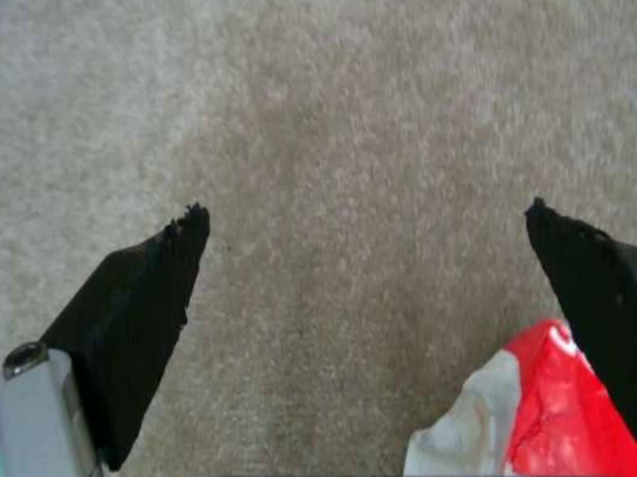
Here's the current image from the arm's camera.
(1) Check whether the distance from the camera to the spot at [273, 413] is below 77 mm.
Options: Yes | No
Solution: No
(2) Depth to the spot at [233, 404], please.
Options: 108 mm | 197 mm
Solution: 197 mm
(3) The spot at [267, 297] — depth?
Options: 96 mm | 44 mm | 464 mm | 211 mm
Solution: 211 mm
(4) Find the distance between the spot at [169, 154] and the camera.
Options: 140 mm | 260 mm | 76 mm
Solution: 260 mm
